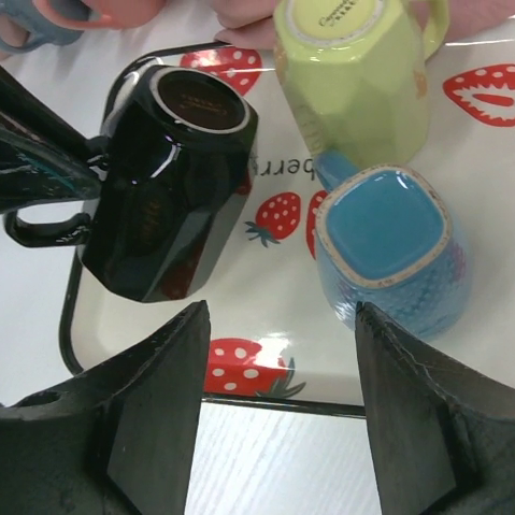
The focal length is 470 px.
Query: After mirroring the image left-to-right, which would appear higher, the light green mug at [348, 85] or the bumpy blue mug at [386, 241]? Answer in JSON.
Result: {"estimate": "the light green mug"}
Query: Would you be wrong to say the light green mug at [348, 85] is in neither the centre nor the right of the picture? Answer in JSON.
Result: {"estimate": "yes"}
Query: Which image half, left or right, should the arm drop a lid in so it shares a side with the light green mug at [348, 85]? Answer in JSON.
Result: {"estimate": "right"}
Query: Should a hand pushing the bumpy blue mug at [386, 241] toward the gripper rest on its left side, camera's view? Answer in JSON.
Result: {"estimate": "no"}
